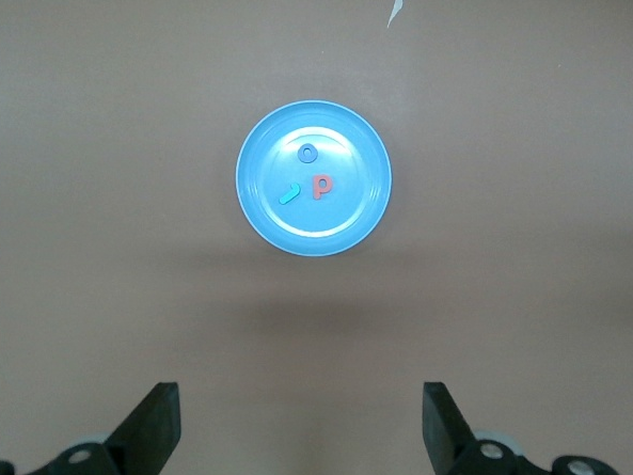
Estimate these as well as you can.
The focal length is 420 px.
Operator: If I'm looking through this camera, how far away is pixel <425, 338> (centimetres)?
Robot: 58.2 centimetres.
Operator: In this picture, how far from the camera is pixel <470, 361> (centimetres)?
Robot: 58.8 centimetres.
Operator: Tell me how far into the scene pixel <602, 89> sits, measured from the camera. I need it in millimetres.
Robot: 527 millimetres.
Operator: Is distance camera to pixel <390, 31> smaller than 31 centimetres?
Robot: No.
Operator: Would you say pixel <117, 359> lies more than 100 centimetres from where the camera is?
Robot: No.
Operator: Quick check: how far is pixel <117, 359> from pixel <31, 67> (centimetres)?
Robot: 39.6 centimetres.
